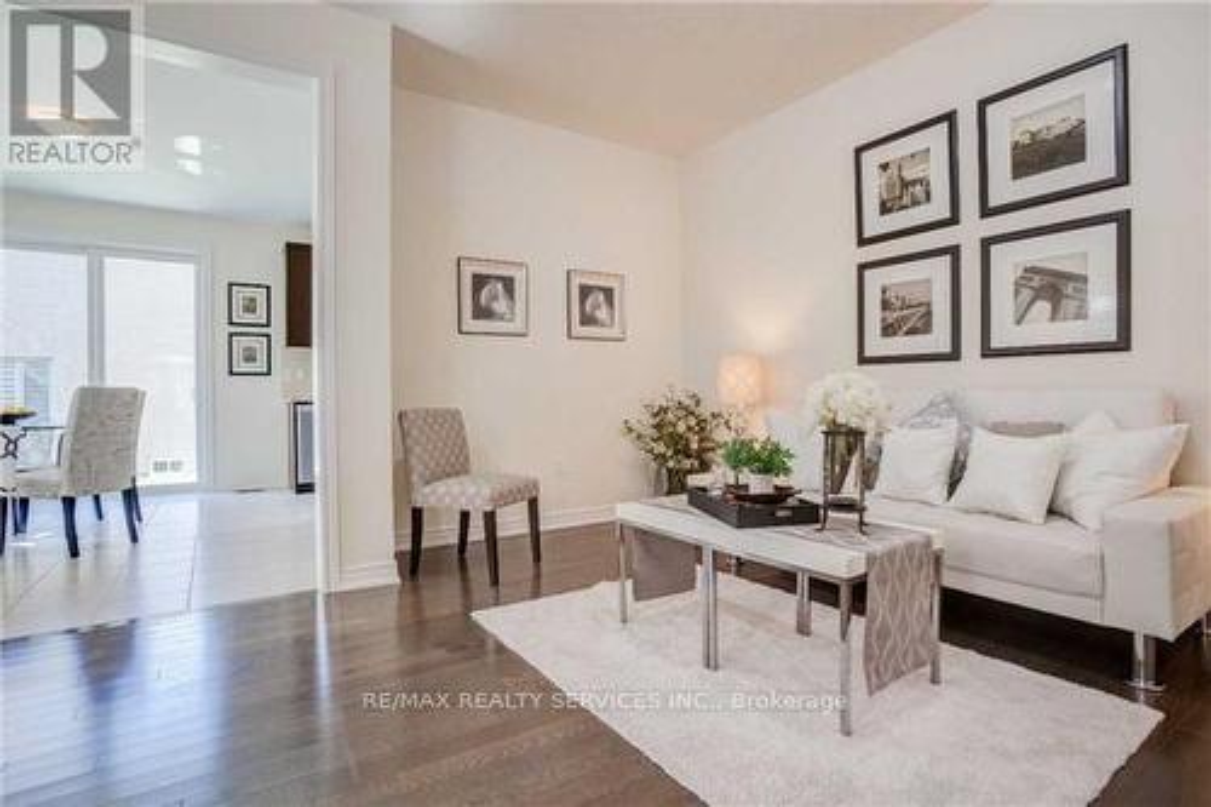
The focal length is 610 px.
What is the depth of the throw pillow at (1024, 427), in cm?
268.8
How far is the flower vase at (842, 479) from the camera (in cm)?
207.2
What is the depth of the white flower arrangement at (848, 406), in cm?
200.0
